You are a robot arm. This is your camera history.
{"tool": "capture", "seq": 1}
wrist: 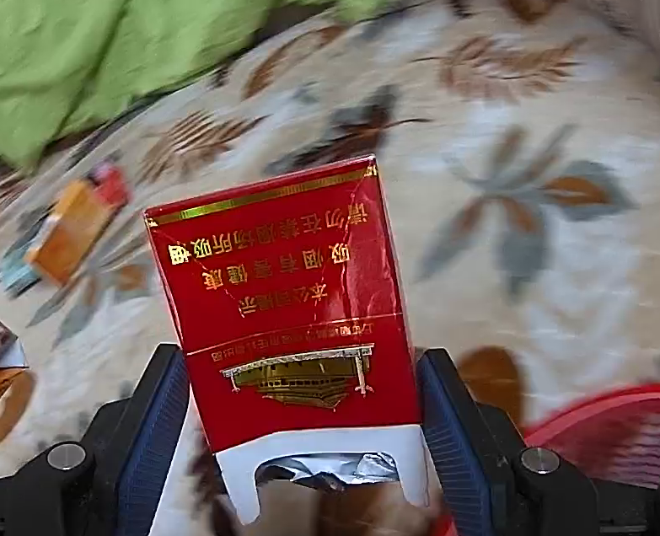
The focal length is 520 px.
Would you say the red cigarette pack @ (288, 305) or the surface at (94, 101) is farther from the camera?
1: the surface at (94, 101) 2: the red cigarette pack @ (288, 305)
1
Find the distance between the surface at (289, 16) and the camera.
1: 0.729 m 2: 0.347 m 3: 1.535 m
1
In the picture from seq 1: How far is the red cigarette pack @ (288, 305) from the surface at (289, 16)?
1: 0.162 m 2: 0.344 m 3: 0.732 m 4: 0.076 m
3
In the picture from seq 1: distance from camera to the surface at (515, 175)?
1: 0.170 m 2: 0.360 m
2
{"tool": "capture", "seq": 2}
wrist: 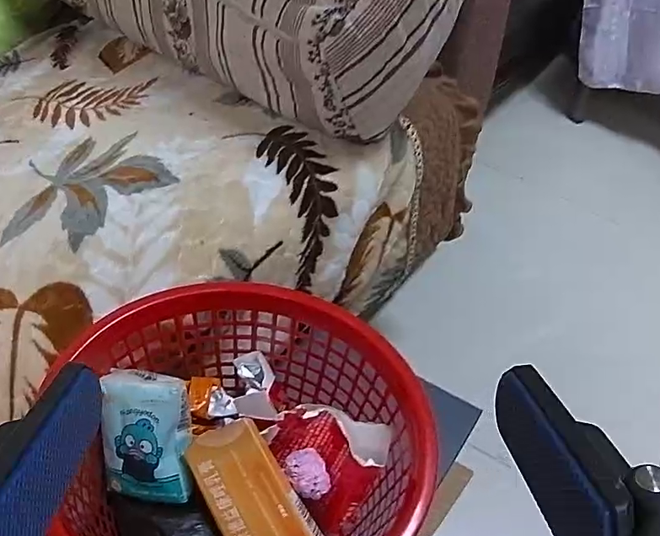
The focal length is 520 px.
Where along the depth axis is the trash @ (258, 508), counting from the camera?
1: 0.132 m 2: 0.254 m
2
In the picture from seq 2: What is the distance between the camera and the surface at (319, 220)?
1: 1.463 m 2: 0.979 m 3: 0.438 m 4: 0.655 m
3
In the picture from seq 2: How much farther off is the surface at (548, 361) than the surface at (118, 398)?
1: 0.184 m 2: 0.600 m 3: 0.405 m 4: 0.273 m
2
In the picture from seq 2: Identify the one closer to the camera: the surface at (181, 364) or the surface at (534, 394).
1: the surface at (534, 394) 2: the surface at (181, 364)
1
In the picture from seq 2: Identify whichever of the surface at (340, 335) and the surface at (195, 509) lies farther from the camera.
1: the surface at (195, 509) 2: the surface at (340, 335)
2
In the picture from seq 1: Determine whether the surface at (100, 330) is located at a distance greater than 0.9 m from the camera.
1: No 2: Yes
1
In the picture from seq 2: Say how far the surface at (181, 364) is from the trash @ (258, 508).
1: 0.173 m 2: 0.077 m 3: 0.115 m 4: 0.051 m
3
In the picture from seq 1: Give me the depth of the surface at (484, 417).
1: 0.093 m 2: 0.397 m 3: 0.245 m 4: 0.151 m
1
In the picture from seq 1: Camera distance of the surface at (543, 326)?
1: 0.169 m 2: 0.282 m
2
